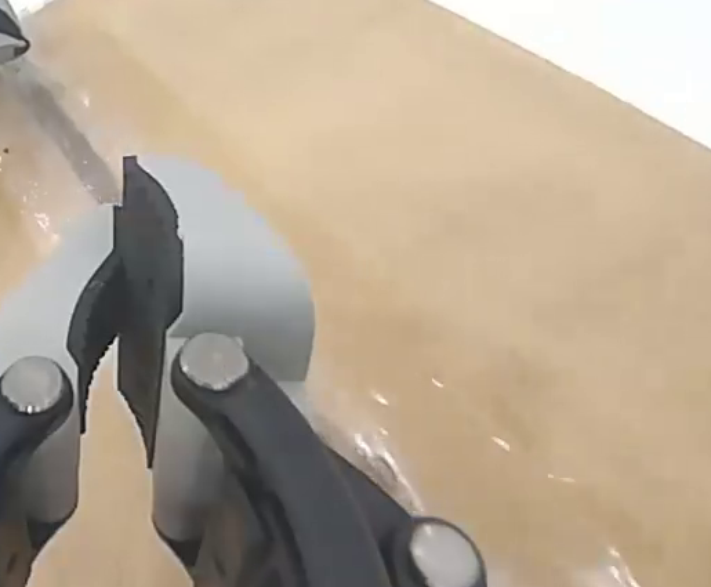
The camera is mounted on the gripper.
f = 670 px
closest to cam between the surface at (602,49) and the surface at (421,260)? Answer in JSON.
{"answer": "surface at (421,260)"}
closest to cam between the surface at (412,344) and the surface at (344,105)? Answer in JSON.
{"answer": "surface at (412,344)"}
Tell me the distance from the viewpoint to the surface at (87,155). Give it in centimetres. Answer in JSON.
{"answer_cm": 20.0}
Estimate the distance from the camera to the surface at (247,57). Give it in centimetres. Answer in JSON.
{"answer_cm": 21.7}
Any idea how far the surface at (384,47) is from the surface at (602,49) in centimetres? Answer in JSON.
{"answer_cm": 22.6}
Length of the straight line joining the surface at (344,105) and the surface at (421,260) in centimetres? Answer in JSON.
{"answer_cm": 5.8}
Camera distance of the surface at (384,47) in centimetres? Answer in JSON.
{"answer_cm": 21.3}
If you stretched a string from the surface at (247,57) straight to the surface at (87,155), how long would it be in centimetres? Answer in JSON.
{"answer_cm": 6.4}
